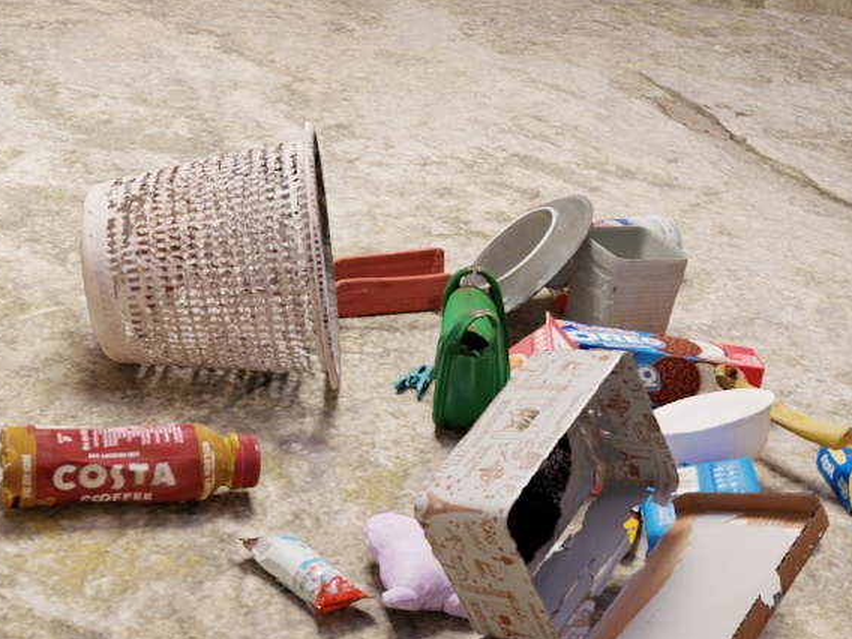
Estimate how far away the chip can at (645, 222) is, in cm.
152.7
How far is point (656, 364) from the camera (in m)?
1.272
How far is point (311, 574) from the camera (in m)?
0.919
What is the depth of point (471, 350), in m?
1.155
